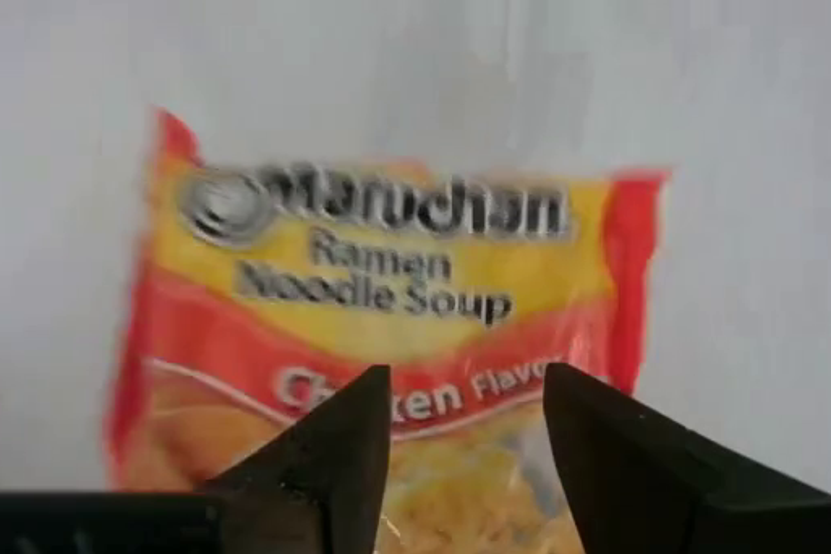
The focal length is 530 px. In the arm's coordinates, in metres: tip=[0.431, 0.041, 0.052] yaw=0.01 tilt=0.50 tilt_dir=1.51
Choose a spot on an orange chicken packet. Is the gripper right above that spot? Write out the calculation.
Orange chicken packet: pixel (399, 326)
Where the gripper would land: (451, 380)
Offset right in the image: about -0.015 m
Offset up in the image: about 0.014 m
Image right, in the arm's axes = (cos(yaw), sin(yaw)) = (cos(0.01), sin(0.01)) = (1.000, 0.010)
Image up, in the arm's axes = (-sin(yaw), cos(yaw)) = (-0.010, 1.000)
Move = offset right * image right + offset up * image up = -0.015 * (1.000, 0.010) + 0.014 * (-0.010, 1.000) = (-0.015, 0.014) m
Goal = tip + move = (0.431, 0.041) + (-0.015, 0.014) = (0.416, 0.055) m
Length of the move = sqrt((-0.015)^2 + 0.014^2) = 0.021 m
Lined up (within 0.02 m)? 0.021 >= 0.02, so no
